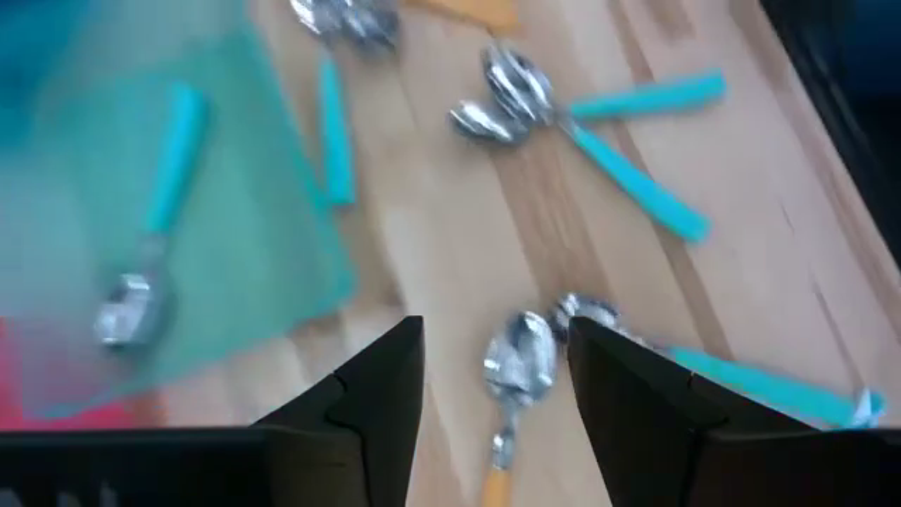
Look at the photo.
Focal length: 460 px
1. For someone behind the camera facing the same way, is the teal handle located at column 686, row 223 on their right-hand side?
yes
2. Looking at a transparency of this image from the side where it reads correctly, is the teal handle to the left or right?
right
